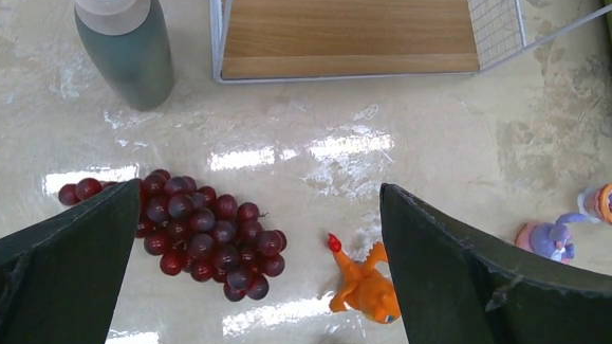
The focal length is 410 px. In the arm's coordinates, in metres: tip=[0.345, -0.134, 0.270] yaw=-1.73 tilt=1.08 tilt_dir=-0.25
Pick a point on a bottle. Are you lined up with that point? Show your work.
Bottle: at (131, 52)
Where the gripper would land if lowered straight down: (224, 208)
Error right in the picture ≈ -0.072 m
Error up in the picture ≈ 0.100 m
Picture right, in the arm's axes = (cos(yaw), sin(yaw)) = (cos(-1.73), sin(-1.73)) = (-0.159, -0.987)
Picture up, in the arm's axes = (-sin(yaw), cos(yaw)) = (0.987, -0.159)
Move = error right × picture right + error up × picture up = -0.072 × (-0.159, -0.987) + 0.100 × (0.987, -0.159) = (0.110, 0.055) m
Target = tip + move = (0.345, -0.134) + (0.110, 0.055) = (0.455, -0.079) m
Distance to move = √(0.110² + 0.055²) = 0.123 m
Lined up (within 0.02 m)? 0.123 ≥ 0.02, so no
